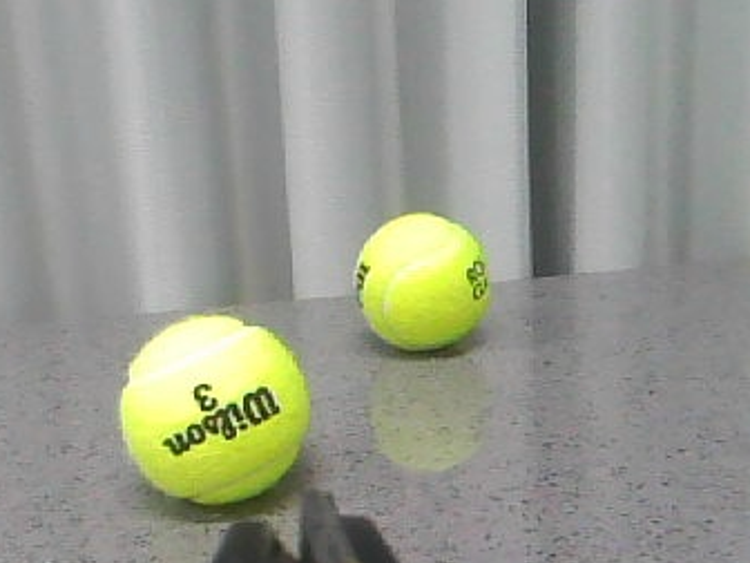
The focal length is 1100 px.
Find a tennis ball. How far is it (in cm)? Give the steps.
Pixel: (215, 407)
Edges: (121, 409), (309, 409)
Span in pixels = 309 - 121 = 188 px
Physical span ≈ 6.4 cm
Depth = focal length * physical span / span in pixels = 1100 * 6.4 / 188 = 37.4 cm
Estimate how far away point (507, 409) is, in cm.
45.9
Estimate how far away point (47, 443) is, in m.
0.462
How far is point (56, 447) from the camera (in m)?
0.456
